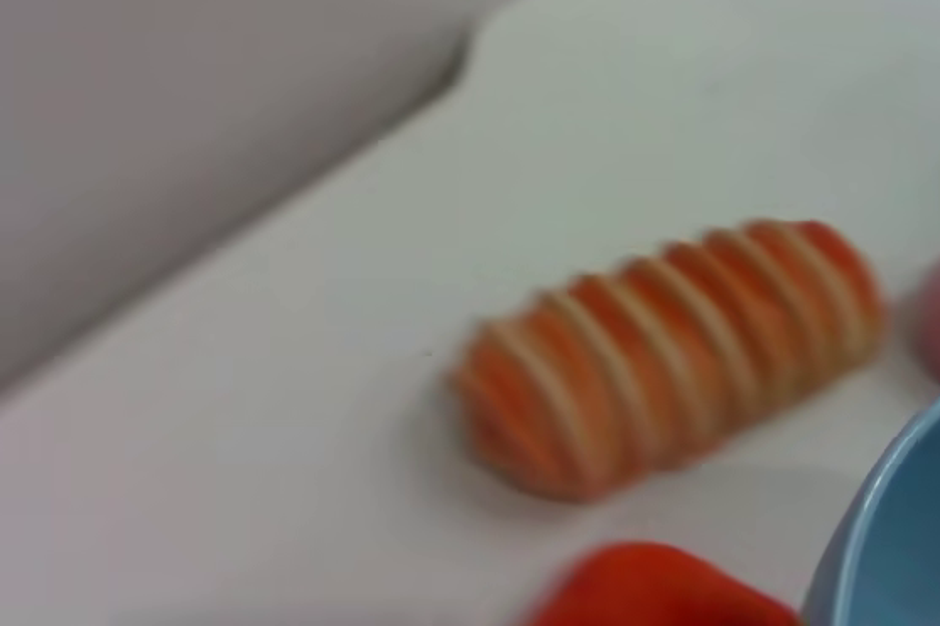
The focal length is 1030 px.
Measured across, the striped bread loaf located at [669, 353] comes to six centimetres.
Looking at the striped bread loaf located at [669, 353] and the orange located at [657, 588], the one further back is the striped bread loaf.
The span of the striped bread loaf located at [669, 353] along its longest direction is fourteen centimetres.
